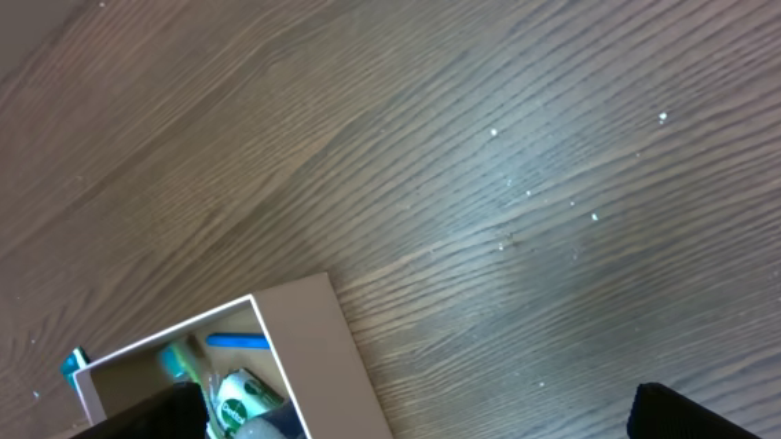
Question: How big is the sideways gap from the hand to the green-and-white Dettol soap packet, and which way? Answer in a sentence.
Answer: The left-right offset of the green-and-white Dettol soap packet with respect to the end effector is 5.8 in to the left.

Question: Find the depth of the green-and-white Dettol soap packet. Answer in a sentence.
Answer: By my estimate, the green-and-white Dettol soap packet is 15.4 in from the camera.

